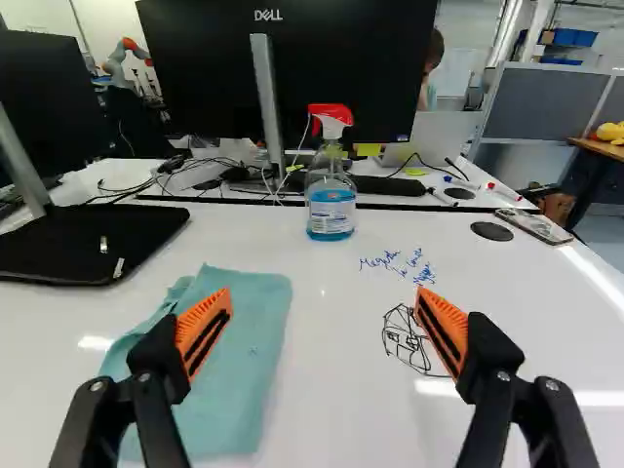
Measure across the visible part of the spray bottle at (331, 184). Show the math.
Actual size: about 26.0 cm
Edges: (331, 104), (331, 240)
Size in pixels = 240 - 104 = 136 px
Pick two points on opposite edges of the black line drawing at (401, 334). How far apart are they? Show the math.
Actual size: about 9.6 cm
Edges: (388, 311), (423, 375)
Size in pixels = sqrt((423 - 388)^2 + (375 - 311)^2) = 73 px
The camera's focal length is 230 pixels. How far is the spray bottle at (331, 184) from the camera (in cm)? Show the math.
Distance from the camera = focal length * actual size / size in pixels = 230 * 26.0 / 136 = 44.0 cm
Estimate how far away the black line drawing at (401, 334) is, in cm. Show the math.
Distance from the camera = focal length * actual size / size in pixels = 230 * 9.6 / 73 = 30.2 cm
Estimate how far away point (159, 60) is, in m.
0.524
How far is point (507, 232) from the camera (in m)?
0.555
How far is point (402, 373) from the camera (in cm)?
28.5
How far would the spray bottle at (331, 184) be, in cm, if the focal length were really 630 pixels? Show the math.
Distance from the camera = focal length * actual size / size in pixels = 630 * 26.0 / 136 = 120.4 cm
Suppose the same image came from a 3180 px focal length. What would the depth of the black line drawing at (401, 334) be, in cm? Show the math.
Distance from the camera = focal length * actual size / size in pixels = 3180 * 9.6 / 73 = 418.2 cm
